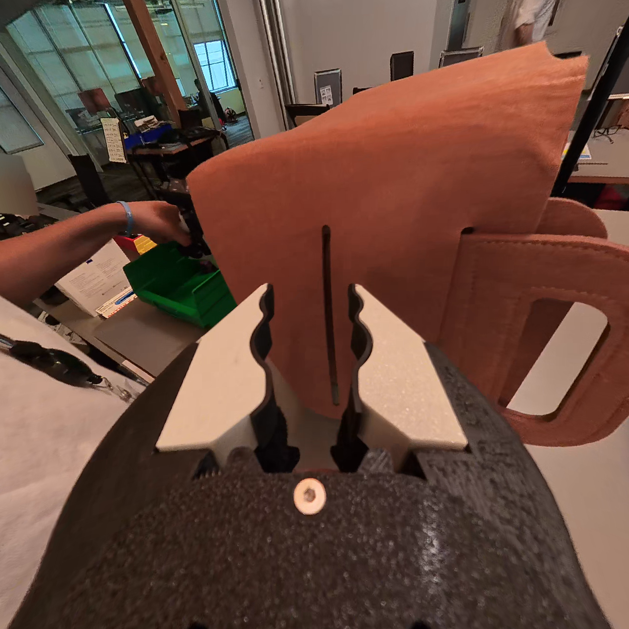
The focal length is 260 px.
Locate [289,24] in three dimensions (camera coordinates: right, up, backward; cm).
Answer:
(-38.3, 442.3, -402.8)

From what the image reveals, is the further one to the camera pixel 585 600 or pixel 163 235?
pixel 163 235

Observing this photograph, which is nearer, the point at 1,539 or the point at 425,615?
the point at 425,615

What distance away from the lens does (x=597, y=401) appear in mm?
167

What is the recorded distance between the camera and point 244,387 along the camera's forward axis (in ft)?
0.25

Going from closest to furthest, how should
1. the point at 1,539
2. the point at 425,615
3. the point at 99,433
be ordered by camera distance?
the point at 425,615 → the point at 1,539 → the point at 99,433

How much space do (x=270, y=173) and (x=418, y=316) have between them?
0.15m

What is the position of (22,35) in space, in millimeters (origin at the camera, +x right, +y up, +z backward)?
(-4958, 4746, -4485)

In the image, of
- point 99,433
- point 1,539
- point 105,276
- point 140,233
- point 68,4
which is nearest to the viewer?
point 1,539

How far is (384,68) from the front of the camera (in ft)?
12.52

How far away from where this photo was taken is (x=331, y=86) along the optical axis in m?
2.54

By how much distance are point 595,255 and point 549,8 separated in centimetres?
395.9

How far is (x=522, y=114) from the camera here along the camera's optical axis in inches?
4.96

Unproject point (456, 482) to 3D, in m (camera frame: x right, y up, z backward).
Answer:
(0.030, -0.035, -0.055)

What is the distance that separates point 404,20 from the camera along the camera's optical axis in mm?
3397

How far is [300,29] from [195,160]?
289.8 cm

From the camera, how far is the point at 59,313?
3.638 ft

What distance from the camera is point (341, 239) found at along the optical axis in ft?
0.60

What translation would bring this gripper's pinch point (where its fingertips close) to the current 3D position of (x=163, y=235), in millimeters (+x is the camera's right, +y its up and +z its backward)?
(-284, 134, -345)

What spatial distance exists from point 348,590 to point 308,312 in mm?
189

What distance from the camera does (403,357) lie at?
8.7 cm

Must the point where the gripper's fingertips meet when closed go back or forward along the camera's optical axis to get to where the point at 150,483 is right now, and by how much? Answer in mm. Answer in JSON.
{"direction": "back", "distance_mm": 97}

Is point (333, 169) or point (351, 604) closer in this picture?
point (351, 604)

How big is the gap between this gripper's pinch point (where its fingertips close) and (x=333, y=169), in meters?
0.08

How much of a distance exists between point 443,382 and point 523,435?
210 mm

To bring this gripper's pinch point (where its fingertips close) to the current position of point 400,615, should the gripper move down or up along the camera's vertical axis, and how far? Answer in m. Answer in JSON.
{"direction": "down", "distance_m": 0.058}

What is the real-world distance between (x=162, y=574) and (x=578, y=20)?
7674mm
